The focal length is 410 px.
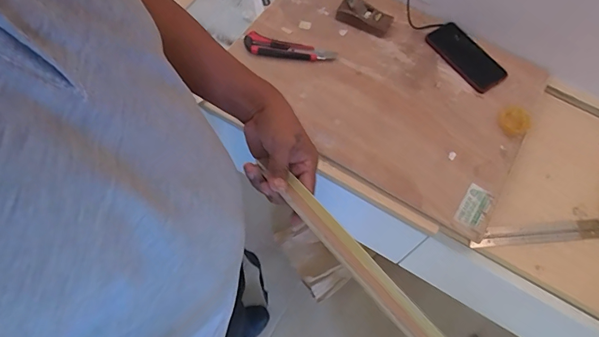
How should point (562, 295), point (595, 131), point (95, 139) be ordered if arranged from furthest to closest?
point (595, 131), point (562, 295), point (95, 139)

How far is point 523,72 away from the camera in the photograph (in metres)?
0.755

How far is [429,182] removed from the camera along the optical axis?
2.169 feet

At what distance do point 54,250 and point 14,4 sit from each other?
0.381ft

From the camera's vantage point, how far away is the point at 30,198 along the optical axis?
188mm

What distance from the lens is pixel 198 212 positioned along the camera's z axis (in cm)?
32.5

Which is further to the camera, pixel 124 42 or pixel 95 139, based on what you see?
pixel 124 42

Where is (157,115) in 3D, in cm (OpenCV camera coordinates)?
(-10.1, -3.8, 29.0)

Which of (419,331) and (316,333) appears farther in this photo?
(316,333)

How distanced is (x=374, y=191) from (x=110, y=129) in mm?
484

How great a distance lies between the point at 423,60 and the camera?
0.764m

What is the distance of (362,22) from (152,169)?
61.6 cm

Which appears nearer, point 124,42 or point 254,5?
point 124,42

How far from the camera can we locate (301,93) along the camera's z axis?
733mm

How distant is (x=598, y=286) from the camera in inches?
24.69

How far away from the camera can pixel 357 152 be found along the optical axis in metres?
0.682

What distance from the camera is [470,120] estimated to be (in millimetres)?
719

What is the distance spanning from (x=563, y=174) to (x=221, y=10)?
0.742m

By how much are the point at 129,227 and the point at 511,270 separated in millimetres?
609

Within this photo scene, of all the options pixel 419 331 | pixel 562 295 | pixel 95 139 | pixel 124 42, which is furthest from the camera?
pixel 562 295

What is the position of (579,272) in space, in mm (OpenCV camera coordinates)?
(437, 163, 637)

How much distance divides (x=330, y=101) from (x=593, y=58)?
0.443 meters

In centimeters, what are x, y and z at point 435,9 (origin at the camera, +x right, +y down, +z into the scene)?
(26.4, -30.7, 79.1)
